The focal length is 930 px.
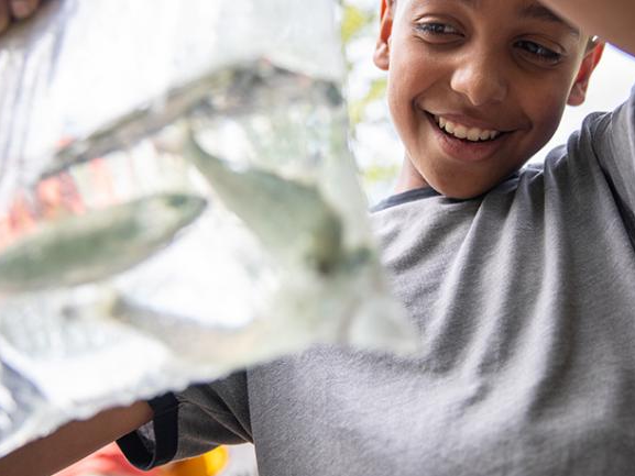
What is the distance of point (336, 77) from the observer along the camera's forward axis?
41 cm

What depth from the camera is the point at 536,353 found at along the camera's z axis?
620mm

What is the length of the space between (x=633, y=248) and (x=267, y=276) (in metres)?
0.37

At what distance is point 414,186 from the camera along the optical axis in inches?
34.1

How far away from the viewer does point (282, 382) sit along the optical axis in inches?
28.7

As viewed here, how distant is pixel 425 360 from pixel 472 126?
0.68ft

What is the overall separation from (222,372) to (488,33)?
0.41 metres

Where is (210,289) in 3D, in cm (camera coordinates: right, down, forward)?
(-4, 2, 39)

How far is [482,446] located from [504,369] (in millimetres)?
66

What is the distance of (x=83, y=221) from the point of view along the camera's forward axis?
1.28 ft

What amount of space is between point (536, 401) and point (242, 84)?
1.02ft

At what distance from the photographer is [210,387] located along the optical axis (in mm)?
768

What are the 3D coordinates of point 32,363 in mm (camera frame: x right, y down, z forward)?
(-122, 54, 407)

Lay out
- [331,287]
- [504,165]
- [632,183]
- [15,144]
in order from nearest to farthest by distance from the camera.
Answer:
[331,287] → [15,144] → [632,183] → [504,165]

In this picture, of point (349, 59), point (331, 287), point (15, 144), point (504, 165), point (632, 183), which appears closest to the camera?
point (331, 287)

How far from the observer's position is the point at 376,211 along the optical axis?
86cm

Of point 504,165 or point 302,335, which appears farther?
point 504,165

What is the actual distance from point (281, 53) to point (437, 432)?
30cm

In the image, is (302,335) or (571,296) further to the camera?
(571,296)

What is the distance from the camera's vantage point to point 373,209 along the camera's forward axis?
0.88 metres

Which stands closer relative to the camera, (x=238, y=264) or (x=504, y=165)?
(x=238, y=264)

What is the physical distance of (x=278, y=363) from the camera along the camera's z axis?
2.43 ft

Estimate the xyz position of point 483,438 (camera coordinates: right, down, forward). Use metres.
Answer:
(0.11, 0.13, 0.58)
